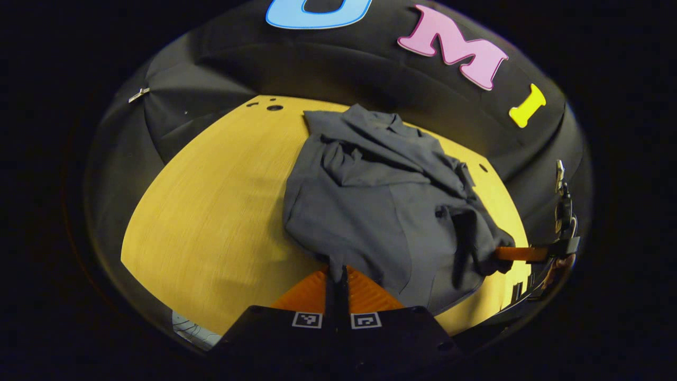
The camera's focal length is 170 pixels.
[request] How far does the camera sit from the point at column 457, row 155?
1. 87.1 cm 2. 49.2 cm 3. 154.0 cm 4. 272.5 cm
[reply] 2.
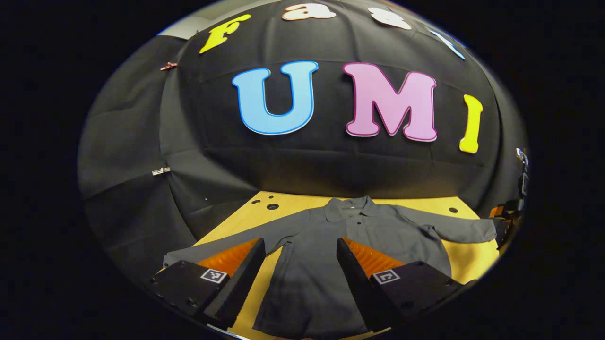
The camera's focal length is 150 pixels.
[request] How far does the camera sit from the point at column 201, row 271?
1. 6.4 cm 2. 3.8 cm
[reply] 1.
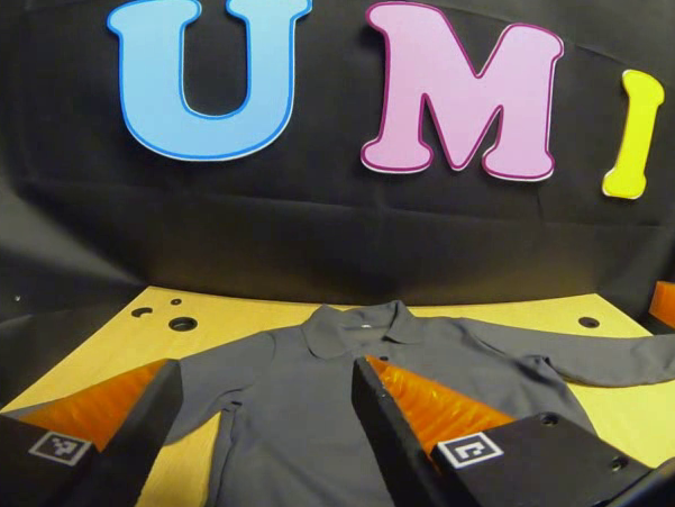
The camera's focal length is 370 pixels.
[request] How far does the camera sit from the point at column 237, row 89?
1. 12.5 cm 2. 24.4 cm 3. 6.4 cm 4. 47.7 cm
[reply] 4.
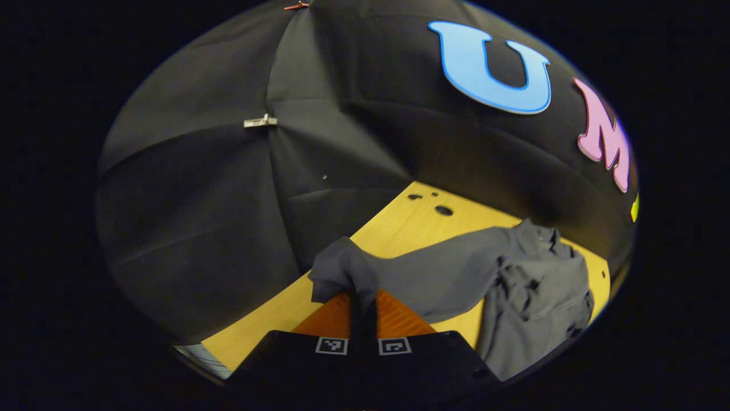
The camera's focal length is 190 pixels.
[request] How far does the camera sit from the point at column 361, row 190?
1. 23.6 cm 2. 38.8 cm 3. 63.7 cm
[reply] 3.
